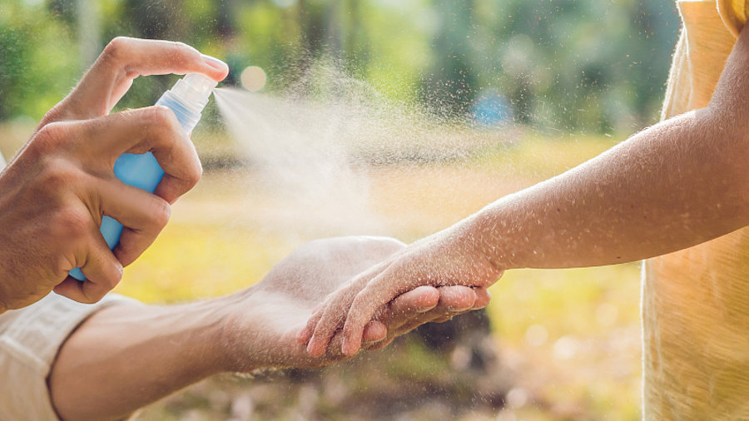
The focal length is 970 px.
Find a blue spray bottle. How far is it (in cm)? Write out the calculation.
Location: (146, 163)
Endpoints: (75, 278), (203, 75)
Size in pixels = √((203 − 75)² + (278 − 75)²) = 240 px
Real size ≈ 13.4 cm
Distance from the camera = focal length × real size / size in pixels = 970 × 13.4 / 240 = 54.2 cm
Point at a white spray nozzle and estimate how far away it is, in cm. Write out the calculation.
Location: (194, 90)
Endpoints: (171, 92), (217, 84)
Size in pixels = √((217 − 171)² + (92 − 84)²) = 47 px
Real size ≈ 2.6 cm
Distance from the camera = focal length × real size / size in pixels = 970 × 2.6 / 47 = 53.7 cm
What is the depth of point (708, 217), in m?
0.494
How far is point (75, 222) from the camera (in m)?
0.499
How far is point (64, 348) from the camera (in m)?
0.735
